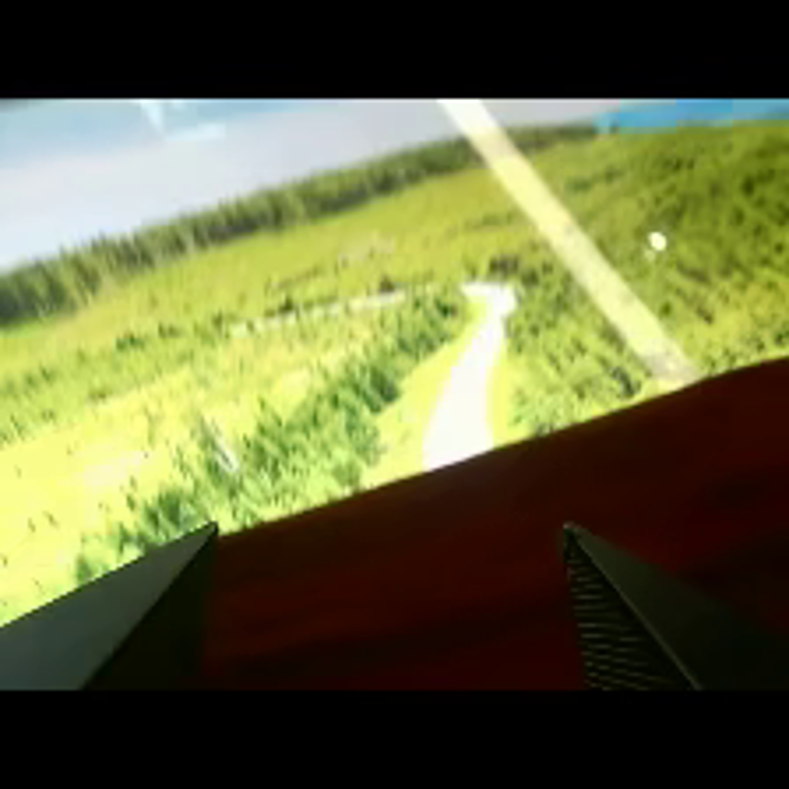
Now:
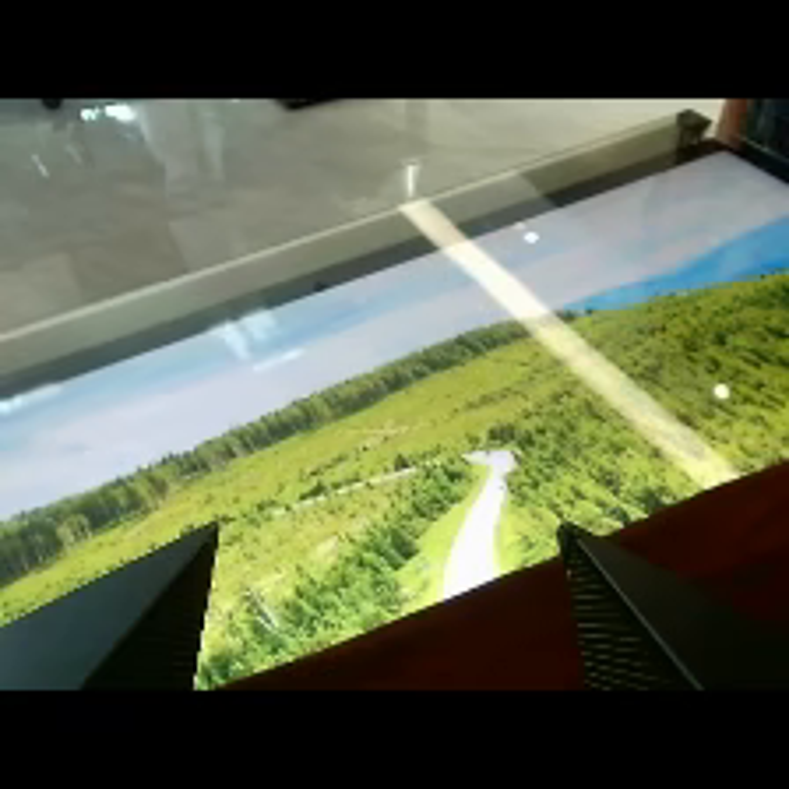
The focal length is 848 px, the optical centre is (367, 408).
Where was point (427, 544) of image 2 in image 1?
[412, 387]
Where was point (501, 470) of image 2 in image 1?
[500, 309]
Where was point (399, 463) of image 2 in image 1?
[385, 286]
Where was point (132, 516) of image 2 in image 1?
[53, 311]
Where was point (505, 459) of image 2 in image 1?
[505, 297]
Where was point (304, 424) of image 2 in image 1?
[272, 221]
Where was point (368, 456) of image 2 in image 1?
[348, 272]
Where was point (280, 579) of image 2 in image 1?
[239, 412]
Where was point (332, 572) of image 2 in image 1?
[301, 409]
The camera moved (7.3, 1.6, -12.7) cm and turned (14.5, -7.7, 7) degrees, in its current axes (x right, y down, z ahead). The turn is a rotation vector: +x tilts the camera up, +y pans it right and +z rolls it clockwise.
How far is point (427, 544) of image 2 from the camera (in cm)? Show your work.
Match in image 1: (412, 387)
Lens distortion: small
With the camera's turn undone = (412, 387) rotated by (-14.5, 7.7, -7) degrees = (541, 593)
Disparity in x = 541 - 427 = 114 px
Pixels from centre = 541 - 367 = 174 px
Depth = (focal length * move right - pixels from centre * move ahead) / disparity = (848 * 7.3 - 174 * (-12.7)) / 114 = (6190.4 - (-2209.8)) / 114 = 8400.2 / 114 = 73.7 cm
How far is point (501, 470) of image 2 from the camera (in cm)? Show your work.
Match in image 1: (500, 309)
Lens distortion: small
With the camera's turn undone = (500, 309) rotated by (-14.5, 7.7, -7) degrees = (620, 502)
Disparity in x = 620 - 501 = 119 px
Pixels from centre = 620 - 367 = 253 px
Depth = (focal length * move right - pixels from centre * move ahead) / disparity = (848 * 7.3 - 253 * (-12.7)) / 119 = (6190.4 - (-3213.1)) / 119 = 9403.5 / 119 = 79.0 cm
